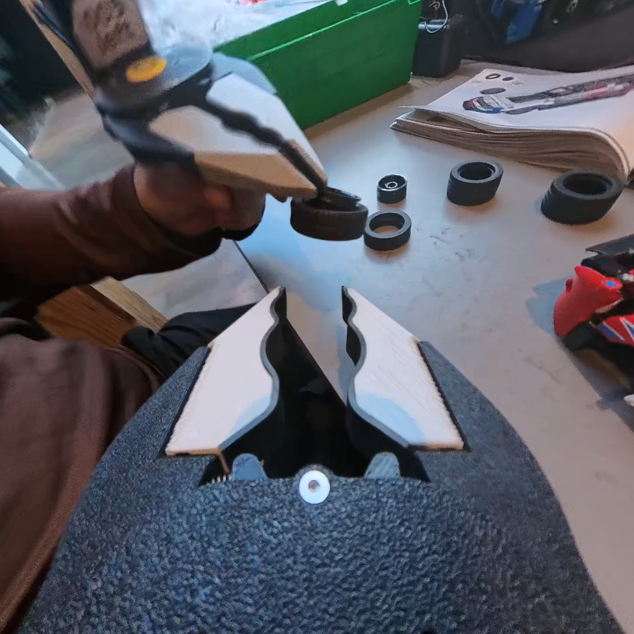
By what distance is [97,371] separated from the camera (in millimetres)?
212

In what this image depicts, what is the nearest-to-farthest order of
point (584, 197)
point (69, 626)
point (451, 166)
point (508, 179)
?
point (69, 626)
point (584, 197)
point (508, 179)
point (451, 166)

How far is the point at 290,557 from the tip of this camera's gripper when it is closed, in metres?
0.122

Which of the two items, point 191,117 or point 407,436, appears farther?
point 191,117

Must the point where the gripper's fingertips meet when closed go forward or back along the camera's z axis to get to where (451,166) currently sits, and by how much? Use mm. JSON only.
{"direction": "forward", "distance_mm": 143}

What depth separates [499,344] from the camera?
0.172 metres

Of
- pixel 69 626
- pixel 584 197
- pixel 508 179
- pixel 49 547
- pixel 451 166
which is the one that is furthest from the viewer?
pixel 451 166

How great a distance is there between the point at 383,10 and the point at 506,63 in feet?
0.699

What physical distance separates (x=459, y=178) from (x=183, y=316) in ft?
1.277

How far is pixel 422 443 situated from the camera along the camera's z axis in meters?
0.064

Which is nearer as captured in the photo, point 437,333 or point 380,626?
point 380,626

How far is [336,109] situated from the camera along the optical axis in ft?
1.426

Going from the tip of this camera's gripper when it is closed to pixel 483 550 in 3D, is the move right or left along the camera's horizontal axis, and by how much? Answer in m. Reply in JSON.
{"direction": "right", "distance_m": 0.028}

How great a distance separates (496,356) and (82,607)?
0.196 meters

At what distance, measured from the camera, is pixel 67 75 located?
14.072ft

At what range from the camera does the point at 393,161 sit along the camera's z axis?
0.326 m

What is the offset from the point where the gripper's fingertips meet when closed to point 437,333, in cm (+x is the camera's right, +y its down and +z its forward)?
(8.4, 2.5, 3.3)

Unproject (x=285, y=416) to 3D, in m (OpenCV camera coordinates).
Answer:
(-0.023, 0.072, 0.192)

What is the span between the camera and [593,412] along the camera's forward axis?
14.1cm

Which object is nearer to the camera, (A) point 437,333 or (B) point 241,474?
(B) point 241,474

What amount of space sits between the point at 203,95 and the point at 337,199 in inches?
4.56

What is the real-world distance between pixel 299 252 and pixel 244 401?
21.2cm

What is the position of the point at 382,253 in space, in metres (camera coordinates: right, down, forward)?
(0.059, -0.058, 0.241)

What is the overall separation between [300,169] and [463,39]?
1.679ft

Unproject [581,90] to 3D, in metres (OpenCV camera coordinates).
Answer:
(0.284, -0.243, 0.286)

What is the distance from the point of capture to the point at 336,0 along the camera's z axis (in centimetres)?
49.3

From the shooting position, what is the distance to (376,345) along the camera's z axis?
0.311 ft
